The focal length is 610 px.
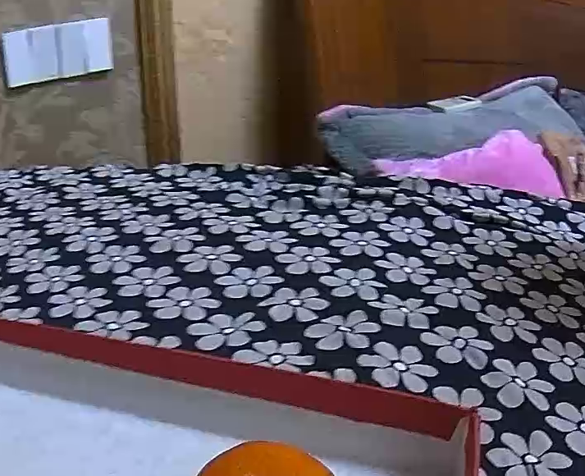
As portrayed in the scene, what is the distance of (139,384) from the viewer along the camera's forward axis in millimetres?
232

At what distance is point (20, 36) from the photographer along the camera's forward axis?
0.851m

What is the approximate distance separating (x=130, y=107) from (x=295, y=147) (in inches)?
13.03

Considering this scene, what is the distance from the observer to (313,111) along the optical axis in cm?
110.8

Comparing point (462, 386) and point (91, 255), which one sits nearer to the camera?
point (462, 386)

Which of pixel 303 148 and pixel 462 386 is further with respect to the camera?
pixel 303 148

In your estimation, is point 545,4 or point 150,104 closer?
point 150,104

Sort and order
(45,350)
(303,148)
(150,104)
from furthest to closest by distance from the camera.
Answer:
(303,148), (150,104), (45,350)

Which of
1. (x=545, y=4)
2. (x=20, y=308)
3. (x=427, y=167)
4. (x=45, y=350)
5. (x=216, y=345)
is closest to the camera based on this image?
(x=45, y=350)

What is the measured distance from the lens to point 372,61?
3.765 feet

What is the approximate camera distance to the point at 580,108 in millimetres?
1438

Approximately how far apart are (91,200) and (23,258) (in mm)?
110

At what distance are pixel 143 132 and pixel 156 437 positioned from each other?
2.839ft

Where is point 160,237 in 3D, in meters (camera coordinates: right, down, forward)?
(-0.089, -0.002, 0.413)

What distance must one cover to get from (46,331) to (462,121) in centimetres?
100.4

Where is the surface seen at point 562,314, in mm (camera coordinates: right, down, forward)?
(159, 39, 336)

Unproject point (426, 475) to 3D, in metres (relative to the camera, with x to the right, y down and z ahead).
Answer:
(0.049, 0.083, 0.203)

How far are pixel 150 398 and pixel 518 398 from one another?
165 millimetres

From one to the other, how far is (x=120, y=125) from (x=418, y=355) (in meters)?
0.826

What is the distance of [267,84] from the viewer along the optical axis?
3.850 ft

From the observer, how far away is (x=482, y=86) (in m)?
1.337

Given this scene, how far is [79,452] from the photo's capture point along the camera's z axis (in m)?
0.219

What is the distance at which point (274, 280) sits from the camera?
362mm
